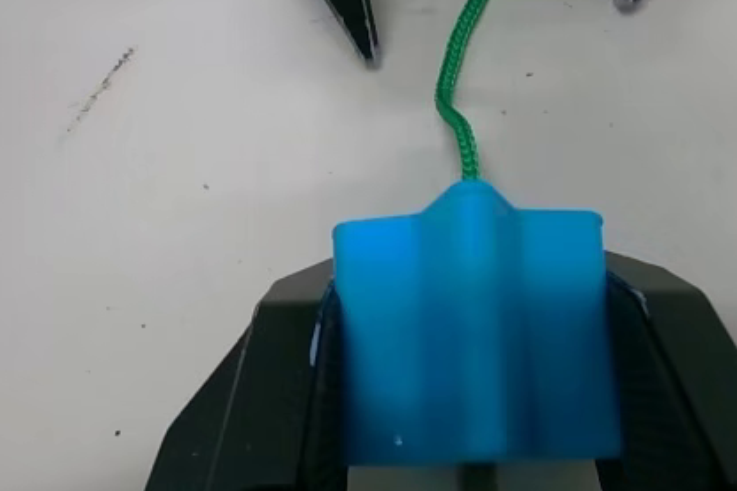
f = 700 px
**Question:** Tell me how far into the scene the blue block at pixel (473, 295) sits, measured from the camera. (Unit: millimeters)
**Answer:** Approximately 74 mm

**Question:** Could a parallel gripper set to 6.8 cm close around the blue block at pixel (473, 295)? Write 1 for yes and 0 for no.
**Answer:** 1

